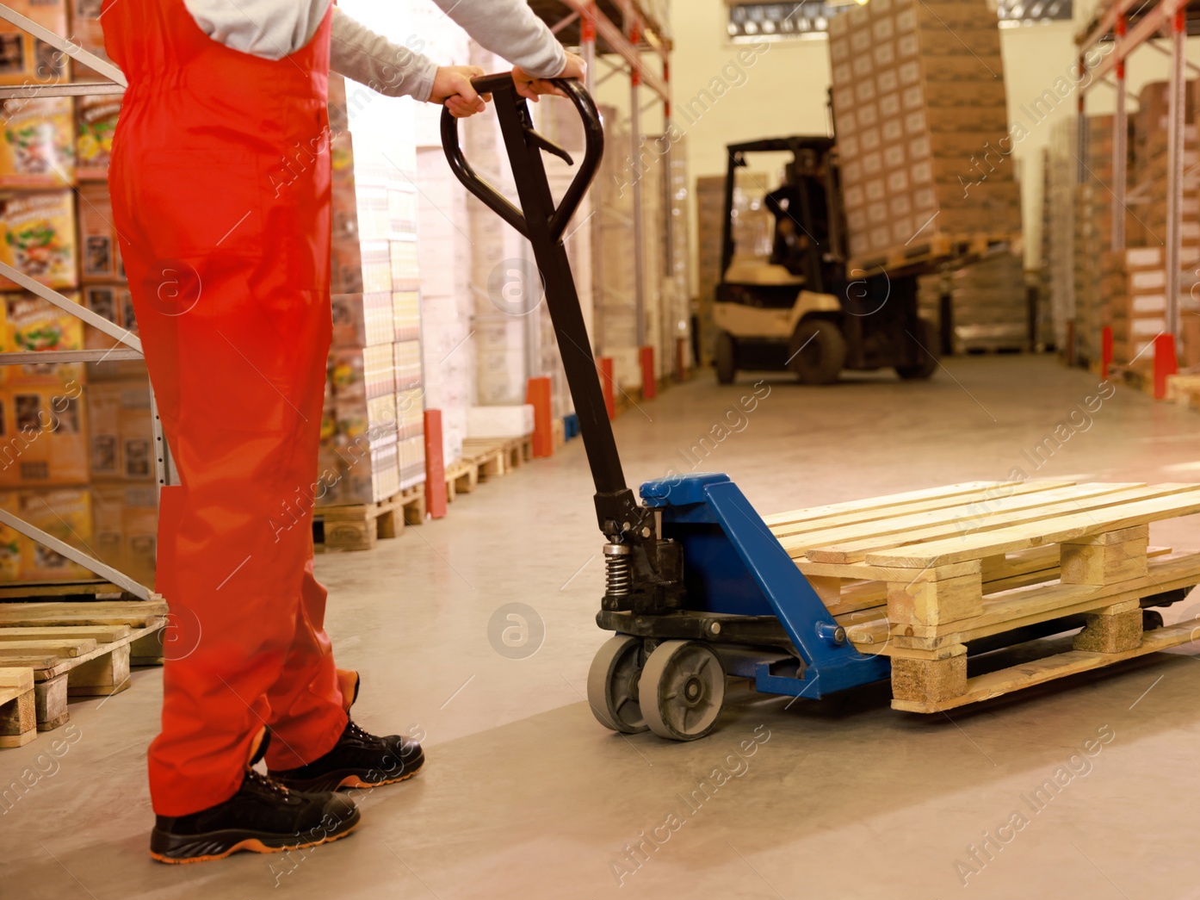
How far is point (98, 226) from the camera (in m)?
4.230
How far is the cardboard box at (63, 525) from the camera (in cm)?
434.4
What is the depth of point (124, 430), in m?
4.312
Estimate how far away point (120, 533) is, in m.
4.355
